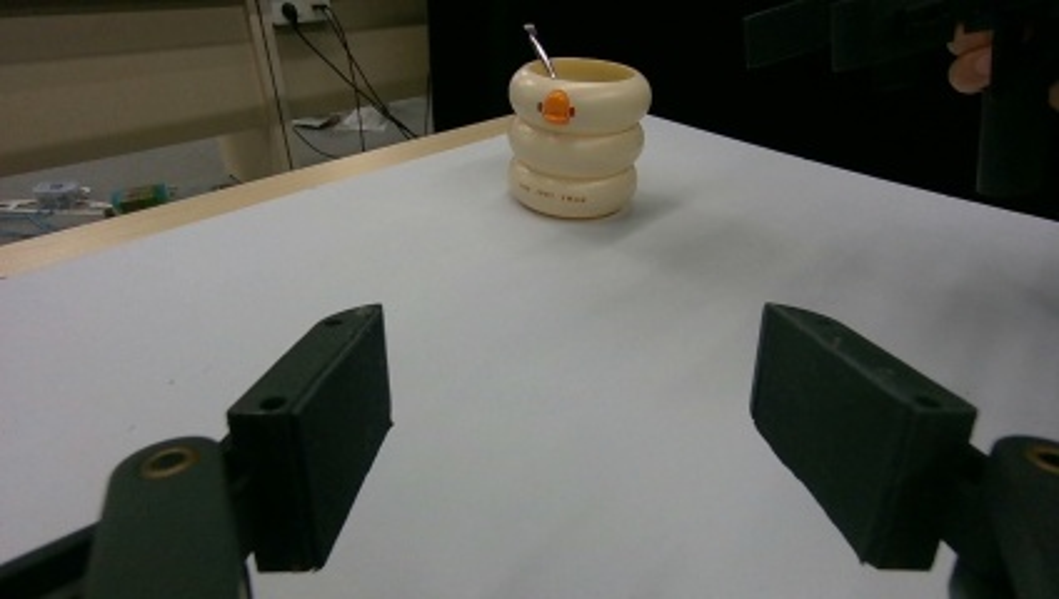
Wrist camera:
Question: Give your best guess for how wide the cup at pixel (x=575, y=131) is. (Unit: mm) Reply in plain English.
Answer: From the image, the width of the cup at pixel (x=575, y=131) is estimated at 98 millimeters.

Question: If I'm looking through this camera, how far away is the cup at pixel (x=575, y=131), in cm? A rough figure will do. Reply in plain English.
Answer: The cup at pixel (x=575, y=131) lies at roughly 37 centimeters from the camera.

